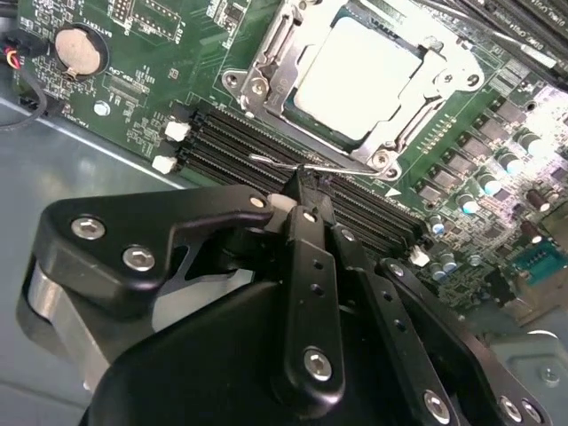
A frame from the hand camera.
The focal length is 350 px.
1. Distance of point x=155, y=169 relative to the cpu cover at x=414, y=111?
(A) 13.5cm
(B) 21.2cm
(A)
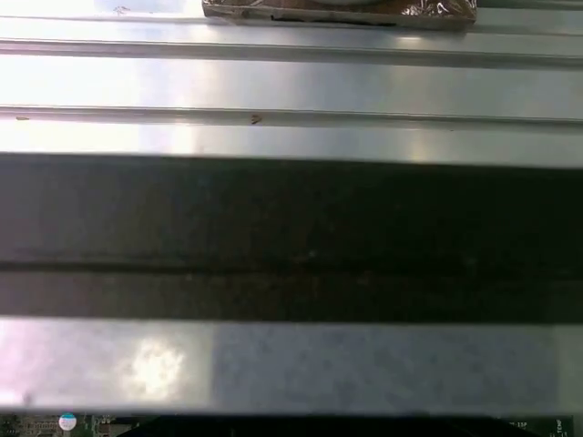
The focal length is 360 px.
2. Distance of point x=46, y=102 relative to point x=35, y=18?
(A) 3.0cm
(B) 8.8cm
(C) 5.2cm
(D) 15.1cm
(C)
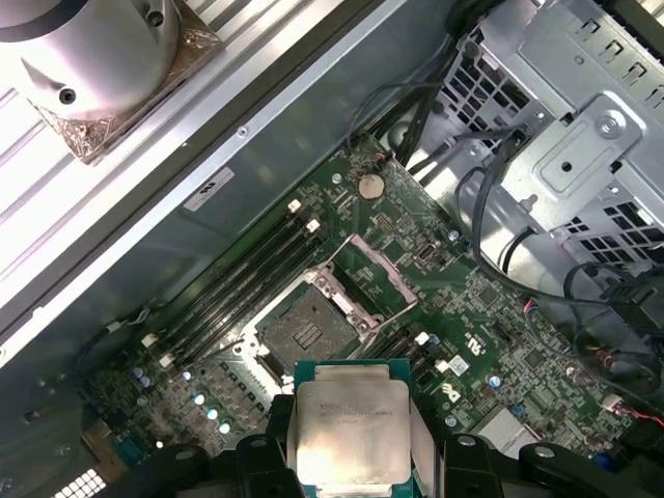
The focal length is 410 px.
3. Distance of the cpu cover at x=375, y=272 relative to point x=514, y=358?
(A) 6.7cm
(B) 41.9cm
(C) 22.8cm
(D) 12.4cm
(D)
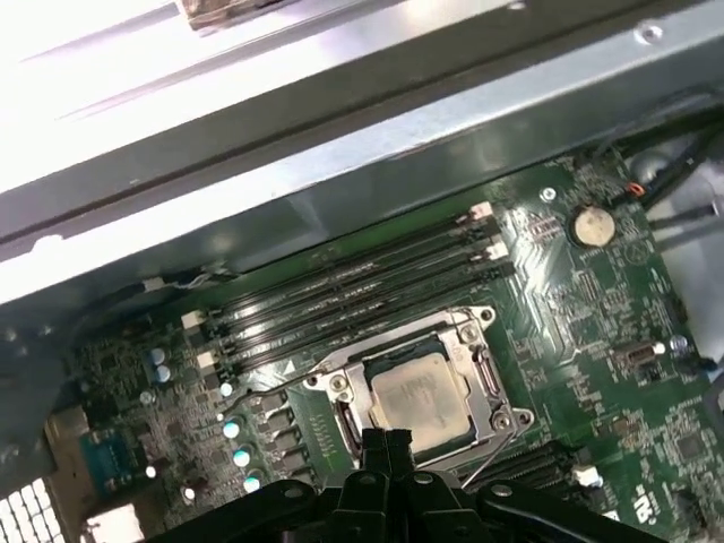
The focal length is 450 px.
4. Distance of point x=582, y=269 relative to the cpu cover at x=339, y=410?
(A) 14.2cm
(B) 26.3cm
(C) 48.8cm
(A)
